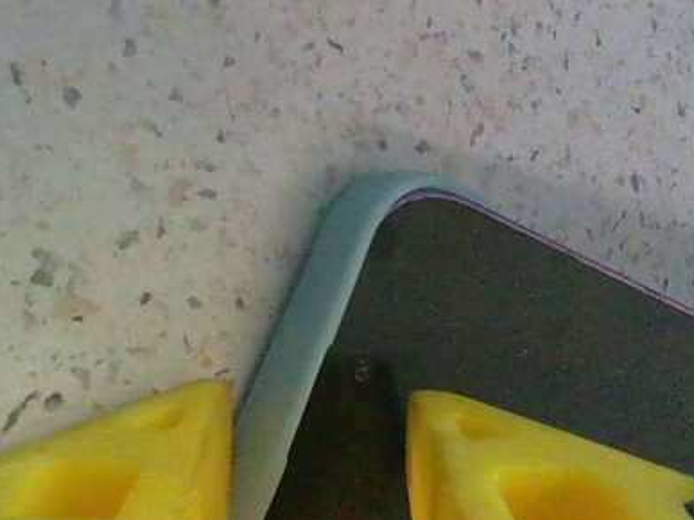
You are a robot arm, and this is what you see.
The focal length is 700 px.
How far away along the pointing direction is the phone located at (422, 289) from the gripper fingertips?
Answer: 1.7 cm
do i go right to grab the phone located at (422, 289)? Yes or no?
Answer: yes
